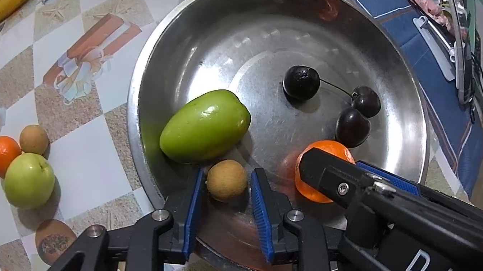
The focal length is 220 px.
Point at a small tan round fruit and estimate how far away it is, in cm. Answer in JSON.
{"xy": [226, 180], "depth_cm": 12.0}
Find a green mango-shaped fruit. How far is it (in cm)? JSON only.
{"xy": [205, 127], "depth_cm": 11.9}
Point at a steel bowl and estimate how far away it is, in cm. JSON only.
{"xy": [412, 93], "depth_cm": 14.7}
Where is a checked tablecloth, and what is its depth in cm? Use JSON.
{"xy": [84, 161], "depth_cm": 13.8}
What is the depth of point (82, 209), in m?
0.126
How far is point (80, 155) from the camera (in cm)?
13.8
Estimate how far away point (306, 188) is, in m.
0.129
